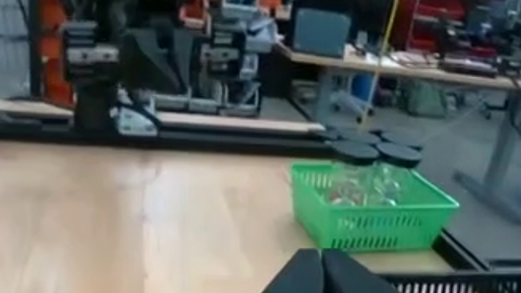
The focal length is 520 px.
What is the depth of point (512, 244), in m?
2.582
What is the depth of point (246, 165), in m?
0.706
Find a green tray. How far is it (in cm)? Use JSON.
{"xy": [381, 228], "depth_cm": 51.6}
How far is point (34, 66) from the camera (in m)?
2.397
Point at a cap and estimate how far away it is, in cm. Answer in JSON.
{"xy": [352, 152], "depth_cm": 50.2}
